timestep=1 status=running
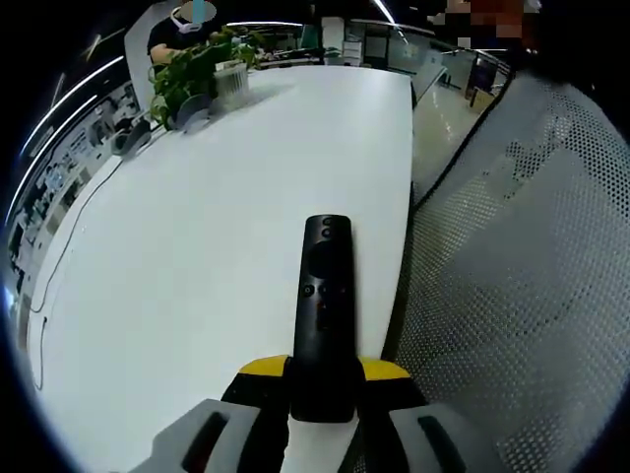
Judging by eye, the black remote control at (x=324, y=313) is 119mm from the camera.
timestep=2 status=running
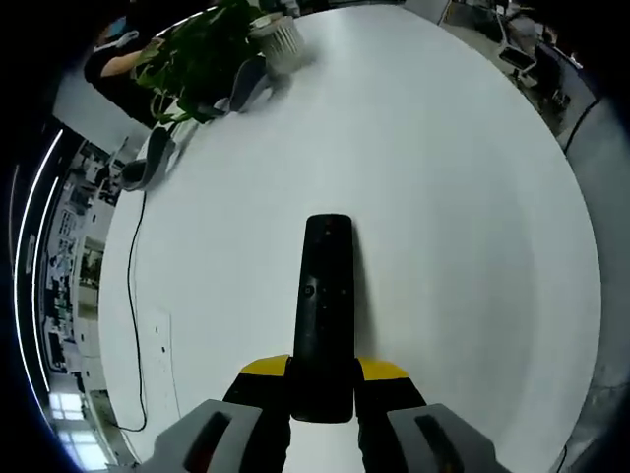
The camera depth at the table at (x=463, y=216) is 149mm.
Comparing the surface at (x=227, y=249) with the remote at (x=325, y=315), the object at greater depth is the surface at (x=227, y=249).
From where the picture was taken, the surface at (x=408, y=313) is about 146mm away.
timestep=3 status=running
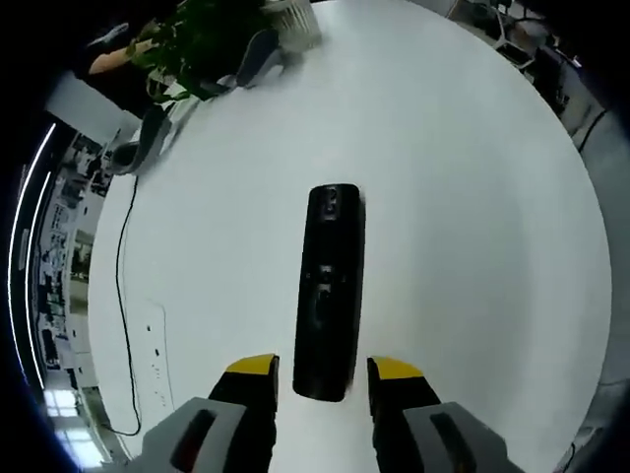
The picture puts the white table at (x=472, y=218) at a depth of 130mm.
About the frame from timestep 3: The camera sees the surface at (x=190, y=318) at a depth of 172mm.
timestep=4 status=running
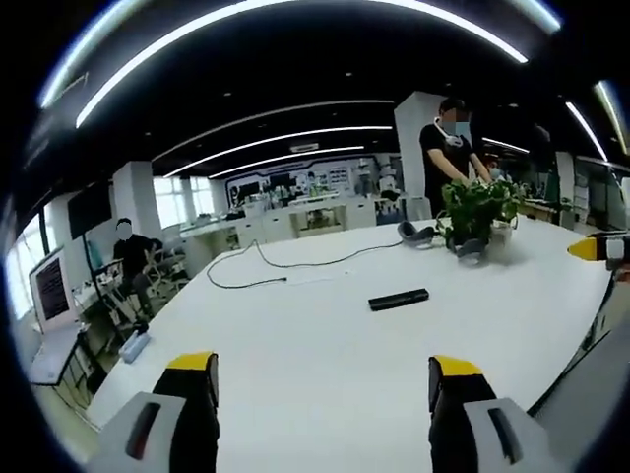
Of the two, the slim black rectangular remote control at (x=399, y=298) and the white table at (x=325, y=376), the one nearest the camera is the white table.
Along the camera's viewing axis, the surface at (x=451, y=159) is 1210mm out.
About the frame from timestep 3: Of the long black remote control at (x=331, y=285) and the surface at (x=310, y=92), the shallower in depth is the long black remote control at (x=331, y=285).
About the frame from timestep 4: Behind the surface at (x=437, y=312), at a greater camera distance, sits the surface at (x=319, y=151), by 3925mm.
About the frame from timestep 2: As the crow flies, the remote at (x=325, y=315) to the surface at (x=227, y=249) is 144mm.
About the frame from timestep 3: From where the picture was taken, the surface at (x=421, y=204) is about 142mm away.
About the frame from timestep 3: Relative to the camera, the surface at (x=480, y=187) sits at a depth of 132mm.
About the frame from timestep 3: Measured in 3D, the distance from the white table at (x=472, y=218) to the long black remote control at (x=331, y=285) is 120mm.
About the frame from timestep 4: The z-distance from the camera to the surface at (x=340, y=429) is 201mm.
